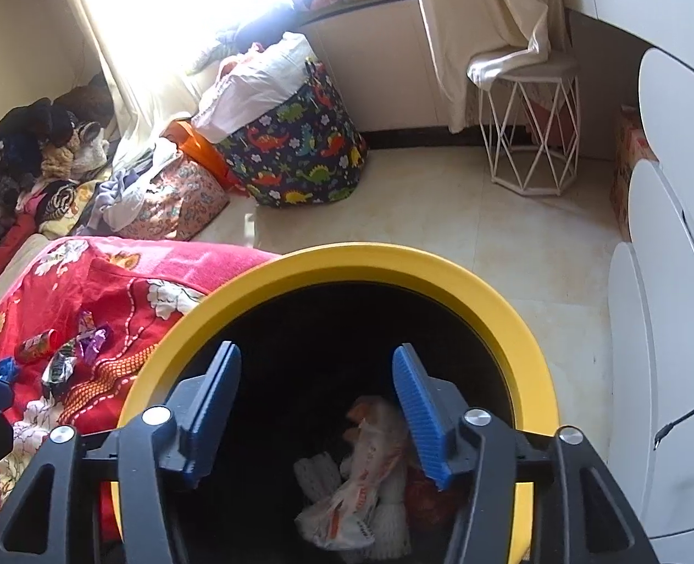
Q1. Is the spot at (133, 283) or the spot at (167, 190) the nearer one?
[1] the spot at (167, 190) [2] the spot at (133, 283)
A1. [2]

Q2. Is the spot at (574, 297) or the spot at (133, 39) the nearer one?
[1] the spot at (574, 297) [2] the spot at (133, 39)
A2. [1]

Q3. Is the spot at (172, 229) or the spot at (442, 98) the nearer one?
[1] the spot at (172, 229) [2] the spot at (442, 98)
A3. [2]

Q4. If I drew a straight line from the spot at (133, 283) to the spot at (442, 98), how long would it be?
[1] 2.38 m [2] 4.24 m [3] 1.34 m
A4. [3]

